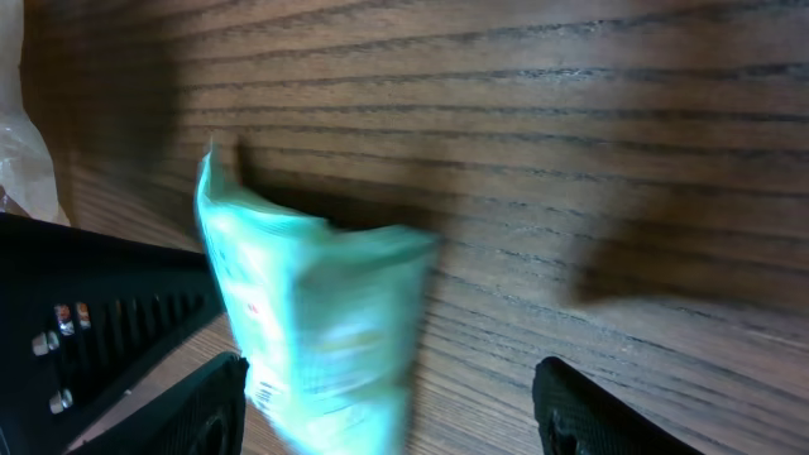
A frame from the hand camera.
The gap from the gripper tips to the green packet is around 35 mm.
